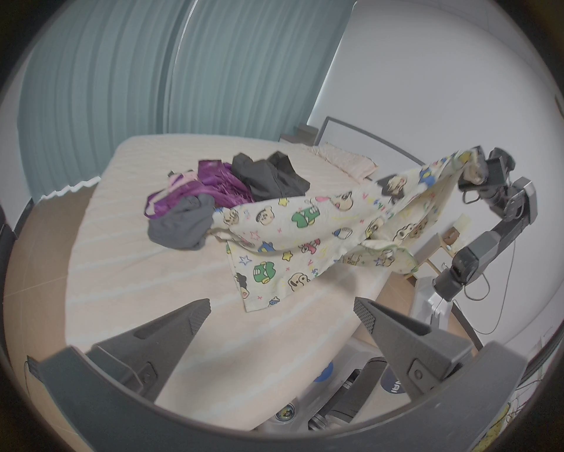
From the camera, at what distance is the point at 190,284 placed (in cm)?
24.8

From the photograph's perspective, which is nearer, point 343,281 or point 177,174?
point 343,281

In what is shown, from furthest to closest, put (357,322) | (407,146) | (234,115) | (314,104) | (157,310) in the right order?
(314,104) → (234,115) → (407,146) → (357,322) → (157,310)

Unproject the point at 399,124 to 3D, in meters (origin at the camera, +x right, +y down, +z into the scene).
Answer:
(1.129, -0.966, 1.051)

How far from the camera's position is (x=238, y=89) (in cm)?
112.5

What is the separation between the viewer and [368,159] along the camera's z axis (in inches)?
52.74

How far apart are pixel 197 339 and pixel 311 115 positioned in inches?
94.70

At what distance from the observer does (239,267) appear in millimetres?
298

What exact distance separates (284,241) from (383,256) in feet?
0.607

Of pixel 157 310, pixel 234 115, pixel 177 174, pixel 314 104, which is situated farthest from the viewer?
pixel 314 104

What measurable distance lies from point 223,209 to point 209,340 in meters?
0.256

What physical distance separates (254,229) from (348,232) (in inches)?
6.70

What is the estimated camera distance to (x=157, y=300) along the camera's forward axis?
20.3 centimetres

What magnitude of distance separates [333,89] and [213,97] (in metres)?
1.435

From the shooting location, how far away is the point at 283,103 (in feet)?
4.900

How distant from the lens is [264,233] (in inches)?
11.04

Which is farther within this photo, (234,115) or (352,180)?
(234,115)

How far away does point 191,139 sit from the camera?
84.5 cm

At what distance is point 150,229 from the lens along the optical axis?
10.52 inches

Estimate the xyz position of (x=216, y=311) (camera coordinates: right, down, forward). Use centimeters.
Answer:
(-11.0, 14.6, 22.8)

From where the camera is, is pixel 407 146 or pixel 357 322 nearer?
pixel 357 322

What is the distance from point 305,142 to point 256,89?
937mm

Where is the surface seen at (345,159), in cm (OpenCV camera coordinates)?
(62.3, -65.0, 134.4)
